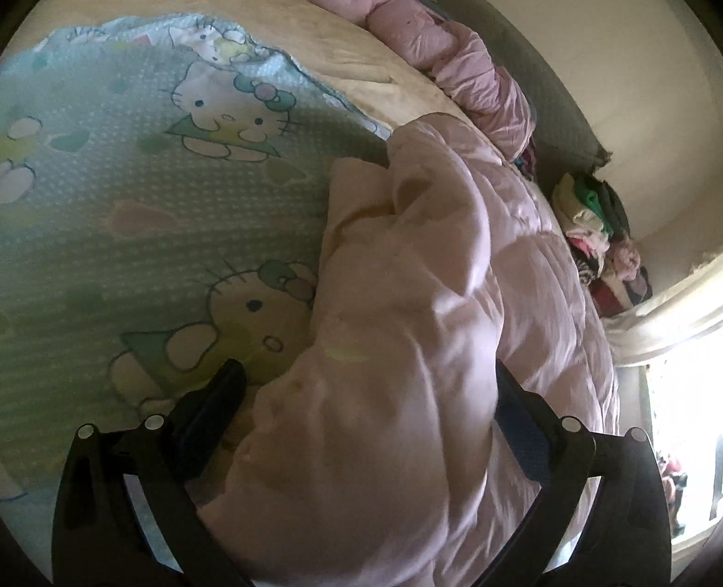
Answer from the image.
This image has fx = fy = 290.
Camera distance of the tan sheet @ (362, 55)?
45.4 cm
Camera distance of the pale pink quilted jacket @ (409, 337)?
7.8 cm
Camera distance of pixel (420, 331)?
7.9 cm
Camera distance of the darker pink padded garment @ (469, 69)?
70.2 cm
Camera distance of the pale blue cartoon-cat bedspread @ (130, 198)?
9.4 cm
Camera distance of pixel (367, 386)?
7.1 cm
